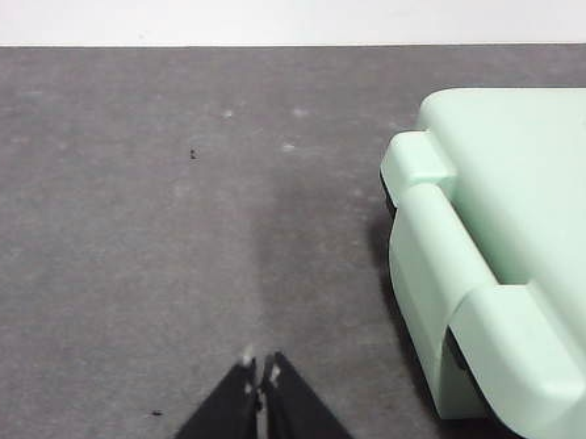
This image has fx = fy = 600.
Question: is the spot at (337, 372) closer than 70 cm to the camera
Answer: yes

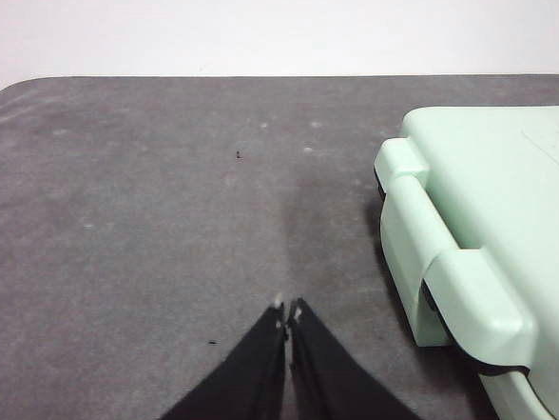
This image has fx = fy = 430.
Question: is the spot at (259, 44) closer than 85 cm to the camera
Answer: yes

